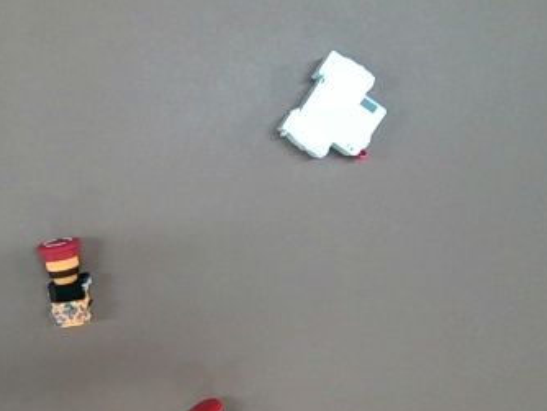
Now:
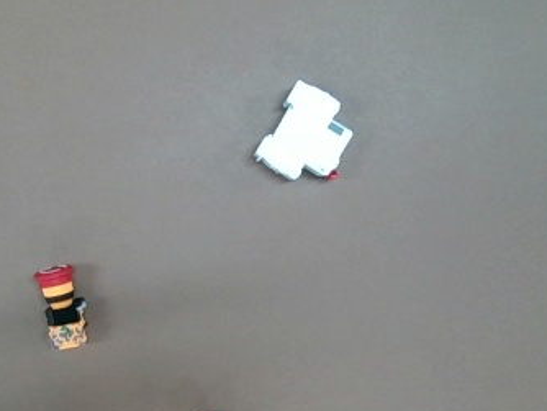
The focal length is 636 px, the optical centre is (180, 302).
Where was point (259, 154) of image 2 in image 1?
[284, 129]
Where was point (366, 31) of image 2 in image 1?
[406, 0]
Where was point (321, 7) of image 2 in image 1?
out of view
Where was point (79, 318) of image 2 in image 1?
[84, 295]
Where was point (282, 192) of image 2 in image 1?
[306, 170]
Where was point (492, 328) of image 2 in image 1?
[514, 322]
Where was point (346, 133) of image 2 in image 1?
[379, 110]
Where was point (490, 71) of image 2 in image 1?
[535, 50]
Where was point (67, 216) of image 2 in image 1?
[75, 186]
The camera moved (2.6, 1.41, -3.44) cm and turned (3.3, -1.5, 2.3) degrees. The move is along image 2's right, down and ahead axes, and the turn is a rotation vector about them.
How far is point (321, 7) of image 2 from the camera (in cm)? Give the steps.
Match in image 1: out of view, so can't triangulate
Depth by eye ≈ 57.0 cm
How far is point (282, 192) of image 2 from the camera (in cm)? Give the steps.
Match in image 1: (306, 170)
Lens distortion: small
Without the rotation = (306, 170) rotated by (-3.3, 1.5, -2.3) degrees = (317, 202)
Parallax in x = 317 − 282 = 35 px
Pixels from centre = 317 − 180 = 137 px
Depth = (focal length × move right − pixels from centre × move ahead) ÷ parallax = (636 × 2.6 − 137 × (-3.44)) ÷ 35 = (1653.6 − (-471.28)) ÷ 35 = 2124.88 ÷ 35 = 60.7 cm
